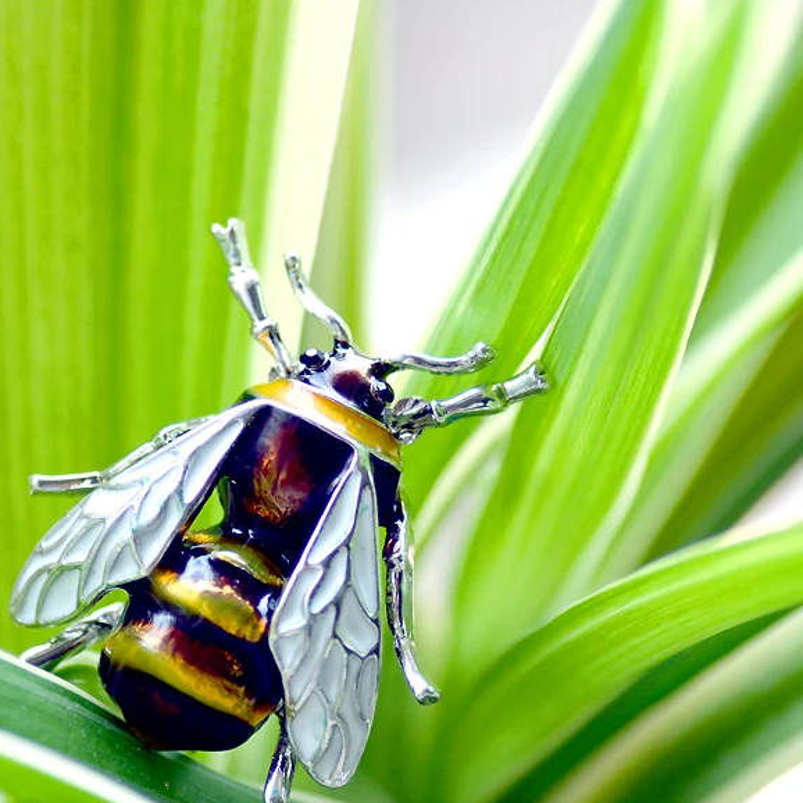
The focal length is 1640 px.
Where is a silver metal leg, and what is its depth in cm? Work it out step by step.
Location: (404, 602)
Edges: (399, 496), (418, 702)
Size in the image = √((418 − 399)² + (702 − 496)²) = 207 px
Actual size ≈ 1.4 cm
Depth = focal length × actual size / size in the image = 1640 × 1.4 / 207 = 11.1 cm
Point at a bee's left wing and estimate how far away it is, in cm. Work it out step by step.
Location: (334, 632)
Edges: (320, 782), (356, 454)
Size in the image = √((356 − 320)² + (782 − 454)²) = 330 px
Actual size ≈ 2.0 cm
Depth = focal length × actual size / size in the image = 1640 × 2.0 / 330 = 9.9 cm
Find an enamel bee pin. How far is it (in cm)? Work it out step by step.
Location: (256, 559)
Edges: (150, 742), (367, 359)
Size in the image = √((367 − 150)² + (742 − 359)²) = 440 px
Actual size ≈ 2.8 cm
Depth = focal length × actual size / size in the image = 1640 × 2.8 / 440 = 10.4 cm
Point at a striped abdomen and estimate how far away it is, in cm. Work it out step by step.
Location: (197, 646)
Edges: (172, 746), (222, 538)
Size in the image = √((222 − 172)² + (746 − 538)²) = 214 px
Actual size ≈ 1.3 cm
Depth = focal length × actual size / size in the image = 1640 × 1.3 / 214 = 10.0 cm
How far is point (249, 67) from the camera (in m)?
0.107
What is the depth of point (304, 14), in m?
0.105
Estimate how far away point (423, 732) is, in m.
0.113
